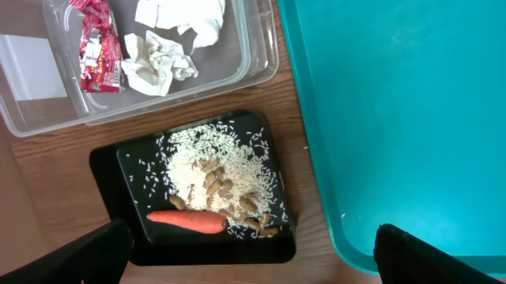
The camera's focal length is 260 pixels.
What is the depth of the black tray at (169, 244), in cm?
36.3
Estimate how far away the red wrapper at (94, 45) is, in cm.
35.1
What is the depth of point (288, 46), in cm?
26.5
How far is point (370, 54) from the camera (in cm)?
25.4
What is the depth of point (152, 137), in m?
0.365
